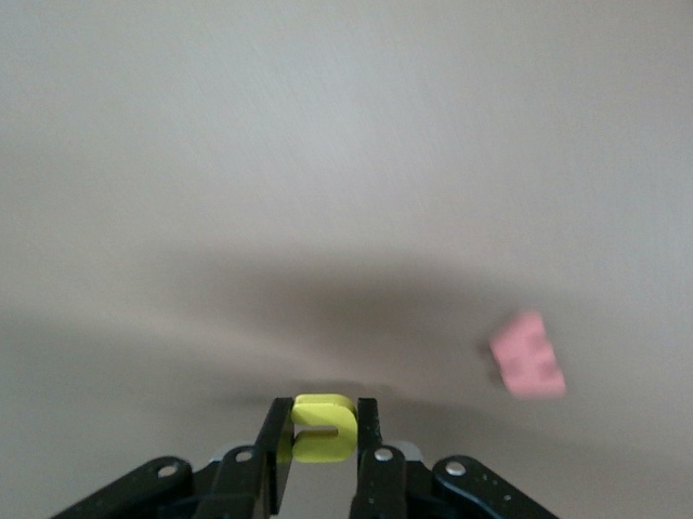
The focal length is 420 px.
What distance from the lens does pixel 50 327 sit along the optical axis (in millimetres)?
187

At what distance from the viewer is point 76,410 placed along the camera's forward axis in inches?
7.59

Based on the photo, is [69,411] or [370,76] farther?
[69,411]

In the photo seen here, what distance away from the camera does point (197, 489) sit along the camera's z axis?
0.110 metres

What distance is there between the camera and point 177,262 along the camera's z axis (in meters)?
0.182

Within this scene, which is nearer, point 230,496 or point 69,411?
point 230,496

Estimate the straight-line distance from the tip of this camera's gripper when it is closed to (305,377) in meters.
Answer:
0.029

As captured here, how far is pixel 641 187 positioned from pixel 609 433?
0.112m

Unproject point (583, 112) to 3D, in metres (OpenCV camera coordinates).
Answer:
(0.096, -0.062, 0.171)

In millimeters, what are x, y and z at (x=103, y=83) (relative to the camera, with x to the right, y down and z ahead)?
(-101, -74, 171)

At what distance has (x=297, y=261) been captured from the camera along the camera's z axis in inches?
7.13

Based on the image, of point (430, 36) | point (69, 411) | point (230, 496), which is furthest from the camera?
point (69, 411)

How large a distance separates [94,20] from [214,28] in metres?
0.048

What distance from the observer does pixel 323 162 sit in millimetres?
175

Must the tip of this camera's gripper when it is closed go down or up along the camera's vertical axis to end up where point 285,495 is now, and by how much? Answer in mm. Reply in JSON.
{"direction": "down", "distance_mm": 48}

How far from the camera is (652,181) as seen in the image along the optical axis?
175mm

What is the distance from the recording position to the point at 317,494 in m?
0.199

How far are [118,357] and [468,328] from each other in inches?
6.20

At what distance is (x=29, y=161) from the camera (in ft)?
0.576

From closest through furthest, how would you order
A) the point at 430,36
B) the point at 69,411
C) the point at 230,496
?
the point at 230,496, the point at 430,36, the point at 69,411

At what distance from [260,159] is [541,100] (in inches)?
4.65

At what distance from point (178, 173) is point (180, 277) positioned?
44mm

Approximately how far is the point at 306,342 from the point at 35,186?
0.134 meters

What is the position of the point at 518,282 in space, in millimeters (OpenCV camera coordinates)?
(73, 8, 182)

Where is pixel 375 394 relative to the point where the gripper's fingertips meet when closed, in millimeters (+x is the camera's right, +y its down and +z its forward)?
(22, -3, 26)

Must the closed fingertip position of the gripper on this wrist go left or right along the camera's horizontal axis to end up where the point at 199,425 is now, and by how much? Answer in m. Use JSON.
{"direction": "left", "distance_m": 0.059}

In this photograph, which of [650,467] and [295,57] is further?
[650,467]
